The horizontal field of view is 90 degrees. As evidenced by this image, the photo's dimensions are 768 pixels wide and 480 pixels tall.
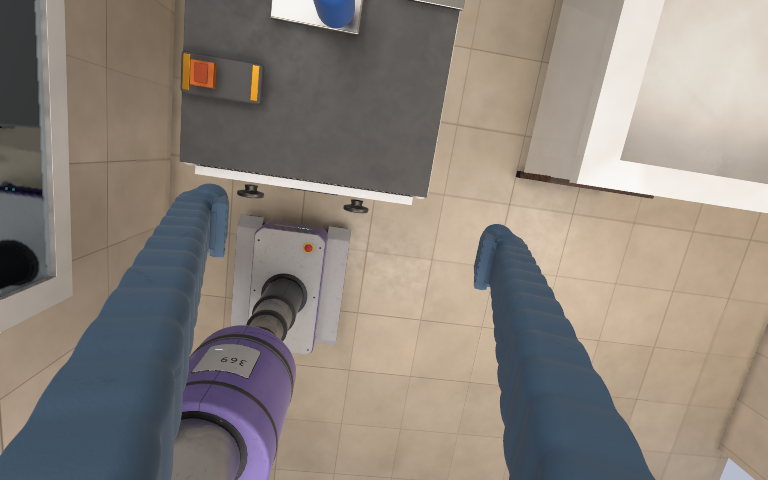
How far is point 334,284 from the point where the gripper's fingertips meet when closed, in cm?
151.8

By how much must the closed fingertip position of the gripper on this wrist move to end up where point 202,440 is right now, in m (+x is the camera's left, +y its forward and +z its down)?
(0.312, 0.404, 0.373)

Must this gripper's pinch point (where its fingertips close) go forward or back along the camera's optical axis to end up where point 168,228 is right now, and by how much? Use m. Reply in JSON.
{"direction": "back", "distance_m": 0.119}

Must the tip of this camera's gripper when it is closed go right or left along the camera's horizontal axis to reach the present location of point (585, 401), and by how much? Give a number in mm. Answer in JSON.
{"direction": "right", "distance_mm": 72}

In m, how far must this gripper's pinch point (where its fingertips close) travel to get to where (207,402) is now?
0.64

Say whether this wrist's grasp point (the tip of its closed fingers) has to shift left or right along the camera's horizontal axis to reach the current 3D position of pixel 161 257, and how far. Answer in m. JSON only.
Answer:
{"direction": "left", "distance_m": 0.063}

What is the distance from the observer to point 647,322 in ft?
6.85

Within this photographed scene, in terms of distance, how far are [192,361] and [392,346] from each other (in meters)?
1.25

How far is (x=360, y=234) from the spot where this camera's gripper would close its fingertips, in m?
1.58

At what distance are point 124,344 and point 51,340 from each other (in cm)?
144.9

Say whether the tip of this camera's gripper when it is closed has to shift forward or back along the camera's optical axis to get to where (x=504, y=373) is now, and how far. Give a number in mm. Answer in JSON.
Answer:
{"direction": "back", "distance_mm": 158}

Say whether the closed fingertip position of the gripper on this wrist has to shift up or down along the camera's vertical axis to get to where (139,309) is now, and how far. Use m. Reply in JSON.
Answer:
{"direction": "down", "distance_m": 0.024}

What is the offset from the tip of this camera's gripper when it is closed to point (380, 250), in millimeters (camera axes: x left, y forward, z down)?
(-4, 1600, 57)

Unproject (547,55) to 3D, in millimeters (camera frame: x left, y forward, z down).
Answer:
(-740, 1740, -835)

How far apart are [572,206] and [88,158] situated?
199.6cm

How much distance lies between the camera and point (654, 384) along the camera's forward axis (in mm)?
2182

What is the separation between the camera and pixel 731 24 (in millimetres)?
1586

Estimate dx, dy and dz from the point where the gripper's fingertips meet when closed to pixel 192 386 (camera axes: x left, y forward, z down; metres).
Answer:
(0.372, 0.488, 0.306)

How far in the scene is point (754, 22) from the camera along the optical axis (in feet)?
5.22

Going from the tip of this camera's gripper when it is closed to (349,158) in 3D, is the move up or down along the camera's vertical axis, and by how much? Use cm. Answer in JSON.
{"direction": "up", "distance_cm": 19.5}
